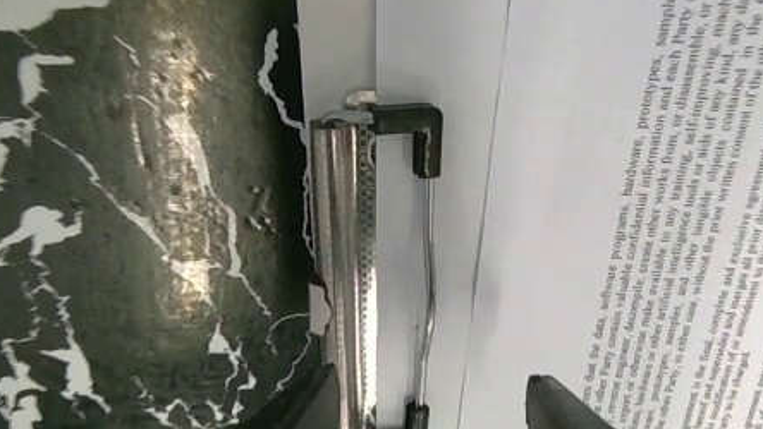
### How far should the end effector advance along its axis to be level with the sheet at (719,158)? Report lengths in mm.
51 millimeters forward.

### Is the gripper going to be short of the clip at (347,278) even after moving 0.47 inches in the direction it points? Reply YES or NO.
YES.

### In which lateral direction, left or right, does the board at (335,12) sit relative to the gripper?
The answer is left.

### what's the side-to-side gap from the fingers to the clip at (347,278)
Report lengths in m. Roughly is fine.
0.02 meters left or so.

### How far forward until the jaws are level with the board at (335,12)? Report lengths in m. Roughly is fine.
0.05 meters or so.

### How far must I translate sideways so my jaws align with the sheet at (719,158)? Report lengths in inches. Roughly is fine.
Estimate: 3 inches right.

